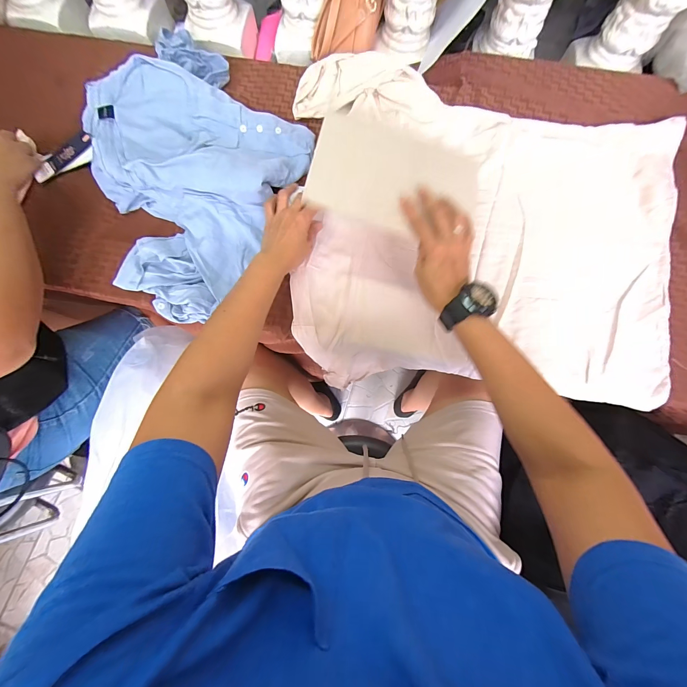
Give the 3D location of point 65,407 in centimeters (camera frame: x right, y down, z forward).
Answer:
(-53.6, 12.2, 58.0)

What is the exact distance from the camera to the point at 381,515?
0.327 meters

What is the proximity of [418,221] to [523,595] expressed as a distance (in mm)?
396

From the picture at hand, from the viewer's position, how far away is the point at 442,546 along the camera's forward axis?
281 millimetres

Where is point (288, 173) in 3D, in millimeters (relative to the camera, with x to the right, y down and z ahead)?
(-95, -292, 518)

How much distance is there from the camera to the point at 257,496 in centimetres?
48.2

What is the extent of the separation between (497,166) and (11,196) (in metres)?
0.760

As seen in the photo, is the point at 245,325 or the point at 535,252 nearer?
the point at 245,325

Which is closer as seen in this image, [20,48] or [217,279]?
[217,279]

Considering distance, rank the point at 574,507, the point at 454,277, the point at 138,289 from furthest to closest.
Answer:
the point at 138,289 > the point at 454,277 > the point at 574,507

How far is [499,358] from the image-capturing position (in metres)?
0.346

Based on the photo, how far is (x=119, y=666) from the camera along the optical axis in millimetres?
153

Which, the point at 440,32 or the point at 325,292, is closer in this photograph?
the point at 325,292

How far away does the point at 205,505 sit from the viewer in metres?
0.240

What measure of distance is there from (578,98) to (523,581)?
30.64 inches

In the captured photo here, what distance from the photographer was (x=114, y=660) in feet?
0.504

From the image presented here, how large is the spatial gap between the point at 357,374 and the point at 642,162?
2.166ft

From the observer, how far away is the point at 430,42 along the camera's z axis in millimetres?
615

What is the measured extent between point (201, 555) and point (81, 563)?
72 millimetres

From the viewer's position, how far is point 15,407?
1.652 ft

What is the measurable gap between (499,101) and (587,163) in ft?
0.674

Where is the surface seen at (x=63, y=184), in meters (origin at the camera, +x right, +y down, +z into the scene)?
(-0.501, -0.285, 0.540)

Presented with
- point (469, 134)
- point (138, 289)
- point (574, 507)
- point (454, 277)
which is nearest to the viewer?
point (574, 507)
